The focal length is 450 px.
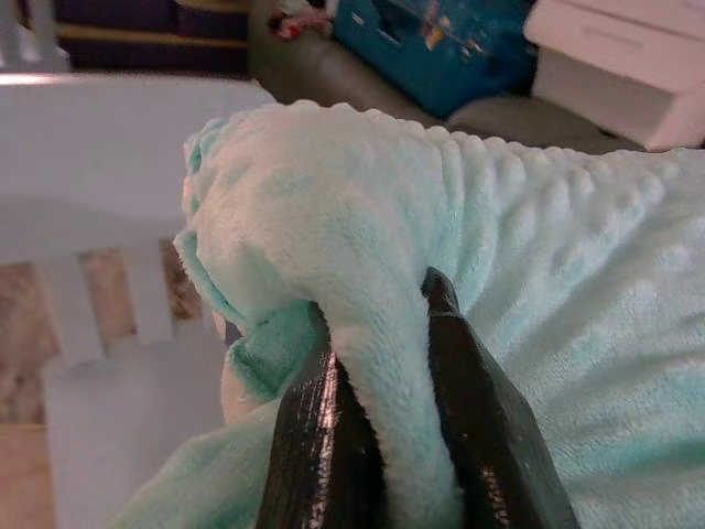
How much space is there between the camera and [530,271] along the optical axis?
11.7cm

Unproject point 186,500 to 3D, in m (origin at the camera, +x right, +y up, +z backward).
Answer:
(-0.028, -0.038, -0.072)

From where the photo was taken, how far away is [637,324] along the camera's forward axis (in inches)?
4.28

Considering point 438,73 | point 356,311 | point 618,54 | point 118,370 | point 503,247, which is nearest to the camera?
point 356,311

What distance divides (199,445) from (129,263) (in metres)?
0.53

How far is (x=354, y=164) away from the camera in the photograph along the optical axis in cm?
9.0

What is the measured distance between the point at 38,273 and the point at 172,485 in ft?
1.73

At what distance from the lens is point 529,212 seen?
0.13 metres

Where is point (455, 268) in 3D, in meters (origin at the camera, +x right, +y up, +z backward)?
(0.024, 0.000, -0.111)

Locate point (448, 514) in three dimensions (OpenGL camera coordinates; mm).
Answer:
(11, -30, -55)

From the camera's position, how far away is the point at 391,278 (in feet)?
0.23

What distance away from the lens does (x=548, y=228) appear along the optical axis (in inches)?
4.88

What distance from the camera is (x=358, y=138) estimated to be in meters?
0.10

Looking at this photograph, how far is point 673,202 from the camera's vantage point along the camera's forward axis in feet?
0.44

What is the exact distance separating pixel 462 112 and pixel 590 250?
0.88 m

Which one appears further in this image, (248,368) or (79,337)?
(79,337)

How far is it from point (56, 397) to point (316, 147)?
569mm

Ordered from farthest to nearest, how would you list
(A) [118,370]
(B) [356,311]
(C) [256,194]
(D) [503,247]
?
(A) [118,370], (D) [503,247], (C) [256,194], (B) [356,311]

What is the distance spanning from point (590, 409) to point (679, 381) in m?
0.02

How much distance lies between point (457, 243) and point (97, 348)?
574 millimetres

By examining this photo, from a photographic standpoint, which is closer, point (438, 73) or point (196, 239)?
point (196, 239)

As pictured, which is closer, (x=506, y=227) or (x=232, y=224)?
(x=232, y=224)

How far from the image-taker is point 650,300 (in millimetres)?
112
